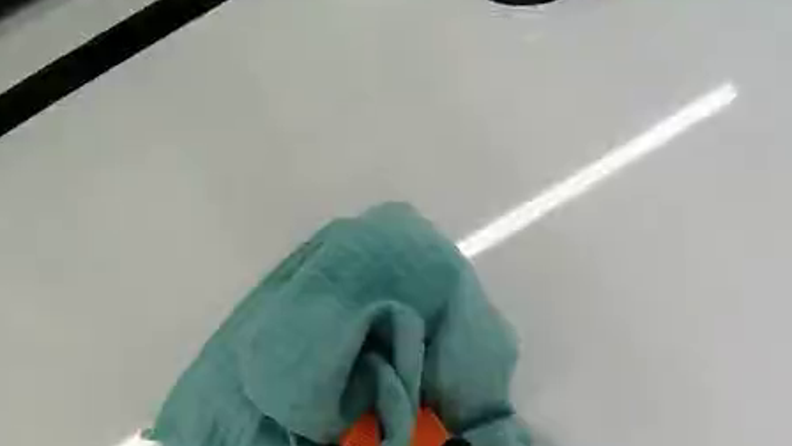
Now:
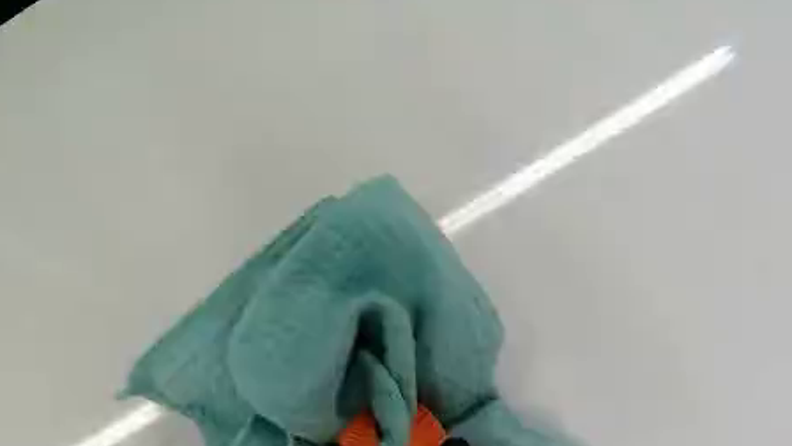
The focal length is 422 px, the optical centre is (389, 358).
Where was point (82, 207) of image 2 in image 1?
[103, 331]
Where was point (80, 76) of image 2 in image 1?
[105, 186]
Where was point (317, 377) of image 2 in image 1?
moved
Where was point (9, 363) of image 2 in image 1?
out of view
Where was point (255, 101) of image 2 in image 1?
[287, 224]
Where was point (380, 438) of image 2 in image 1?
moved
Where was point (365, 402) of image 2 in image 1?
moved
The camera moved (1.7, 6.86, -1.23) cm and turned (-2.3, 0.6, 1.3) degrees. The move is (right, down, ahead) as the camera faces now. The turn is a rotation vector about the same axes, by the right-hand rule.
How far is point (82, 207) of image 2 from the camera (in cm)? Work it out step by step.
Match in image 1: (103, 331)
Lens distortion: small
Without the rotation = (103, 331) rotated by (2.3, -0.6, -1.3) degrees = (95, 320)
Shift in y = 320 - 207 = 113 px
Pixels from centre = 320 - 358 = -38 px
Depth = (focal length * move down - pixels from centre * move ahead) / shift = (422 * 6.86 - (-38) * (-1.23)) / 113 = (2894.92 - 46.74) / 113 = 2848.18 / 113 = 25.2 cm
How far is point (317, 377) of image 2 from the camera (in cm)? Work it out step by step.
Match in image 1: it moved, so can't triangulate
Depth by eye ~ 15.2 cm
